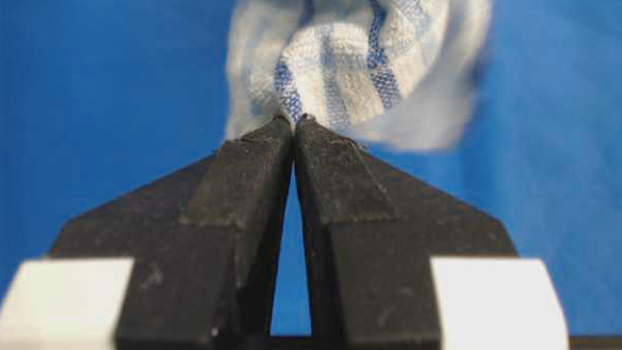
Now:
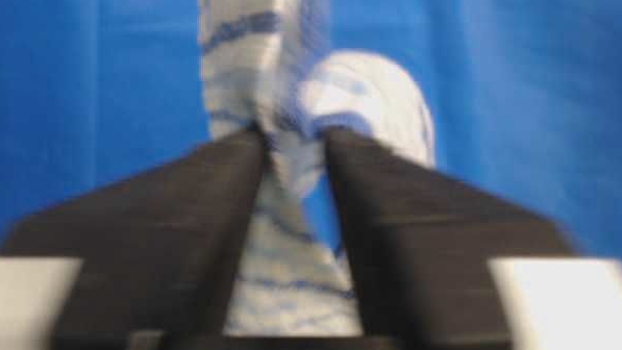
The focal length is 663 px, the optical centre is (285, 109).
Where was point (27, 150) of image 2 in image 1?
out of view
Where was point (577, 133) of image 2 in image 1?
[619, 82]
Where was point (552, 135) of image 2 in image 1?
[588, 84]
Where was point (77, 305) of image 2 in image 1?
on the gripper
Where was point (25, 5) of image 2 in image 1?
out of view
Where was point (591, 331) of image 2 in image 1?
on the gripper
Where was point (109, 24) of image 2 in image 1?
out of view
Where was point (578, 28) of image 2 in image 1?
out of view
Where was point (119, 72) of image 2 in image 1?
out of view
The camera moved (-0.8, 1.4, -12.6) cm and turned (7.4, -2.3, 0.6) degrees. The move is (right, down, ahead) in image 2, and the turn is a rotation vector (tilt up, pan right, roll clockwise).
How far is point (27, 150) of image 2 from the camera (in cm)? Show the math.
In image 1: out of view, so can't triangulate
Depth by eye ≈ 54.3 cm
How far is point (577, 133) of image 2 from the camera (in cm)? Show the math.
In image 1: (619, 82)
Lens distortion: small
Without the rotation = (619, 82) rotated by (-7.4, 2.3, -0.6) degrees = (654, 164)
Shift in x = 654 - 577 = 77 px
Pixels from centre = 654 - 285 = 369 px
Depth = (focal length · move right - pixels from centre · move ahead) / shift = (663 · (-0.8) - 369 · (-12.6)) / 77 = (-530.4 - (-4649.4)) / 77 = 4119 / 77 = 53.5 cm
